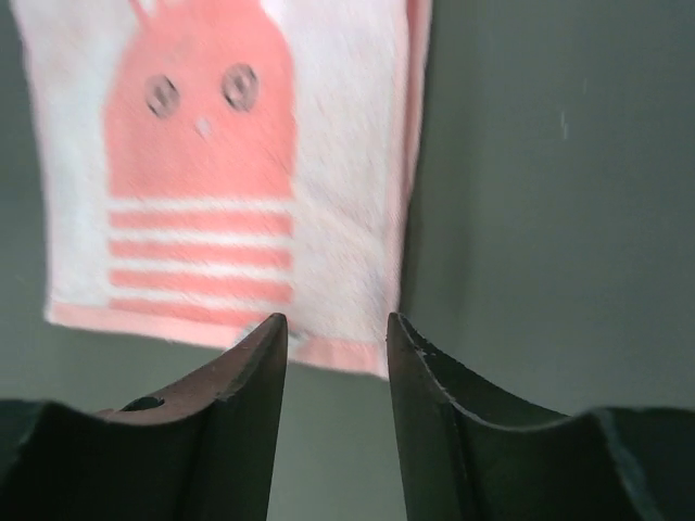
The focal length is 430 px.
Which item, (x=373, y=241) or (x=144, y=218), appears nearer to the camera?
(x=373, y=241)

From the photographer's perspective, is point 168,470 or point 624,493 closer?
point 624,493

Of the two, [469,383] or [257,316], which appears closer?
[469,383]

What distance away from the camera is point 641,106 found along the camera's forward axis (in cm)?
16.6

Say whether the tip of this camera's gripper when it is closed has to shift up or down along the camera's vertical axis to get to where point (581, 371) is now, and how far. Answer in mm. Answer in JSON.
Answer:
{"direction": "down", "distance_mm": 26}

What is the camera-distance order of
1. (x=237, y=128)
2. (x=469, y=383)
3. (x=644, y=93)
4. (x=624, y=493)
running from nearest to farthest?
(x=624, y=493) < (x=469, y=383) < (x=644, y=93) < (x=237, y=128)

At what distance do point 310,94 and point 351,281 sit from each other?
96mm

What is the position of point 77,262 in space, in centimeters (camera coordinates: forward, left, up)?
(28.4, 18.2, 0.1)

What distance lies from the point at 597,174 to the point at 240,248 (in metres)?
0.175

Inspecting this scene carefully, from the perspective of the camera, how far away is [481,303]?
0.194m

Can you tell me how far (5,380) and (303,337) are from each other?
265mm

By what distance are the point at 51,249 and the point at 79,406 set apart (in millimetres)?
113

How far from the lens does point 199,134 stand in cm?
23.8

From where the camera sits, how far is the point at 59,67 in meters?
0.276

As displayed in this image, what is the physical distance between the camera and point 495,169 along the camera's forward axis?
7.38 inches

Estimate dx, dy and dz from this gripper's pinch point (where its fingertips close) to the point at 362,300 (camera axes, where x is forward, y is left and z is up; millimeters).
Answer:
(64, -11, 2)

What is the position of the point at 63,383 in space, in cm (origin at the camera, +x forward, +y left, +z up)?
(30.2, 20.4, -8.6)

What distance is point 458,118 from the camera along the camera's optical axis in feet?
0.626

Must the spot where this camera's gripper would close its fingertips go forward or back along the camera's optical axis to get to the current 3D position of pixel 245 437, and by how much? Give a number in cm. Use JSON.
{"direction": "back", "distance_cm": 6.9}

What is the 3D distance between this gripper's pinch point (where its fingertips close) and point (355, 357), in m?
0.074

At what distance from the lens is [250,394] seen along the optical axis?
0.084 meters

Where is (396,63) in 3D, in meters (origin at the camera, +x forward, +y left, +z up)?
(0.196, -0.023, 0.093)

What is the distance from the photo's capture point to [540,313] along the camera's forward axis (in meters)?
0.186

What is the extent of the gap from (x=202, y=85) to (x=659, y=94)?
21.6 cm

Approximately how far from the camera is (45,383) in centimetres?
30.9

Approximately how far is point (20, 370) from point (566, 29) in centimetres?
40.8

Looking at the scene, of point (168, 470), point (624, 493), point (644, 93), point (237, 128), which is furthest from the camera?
point (237, 128)
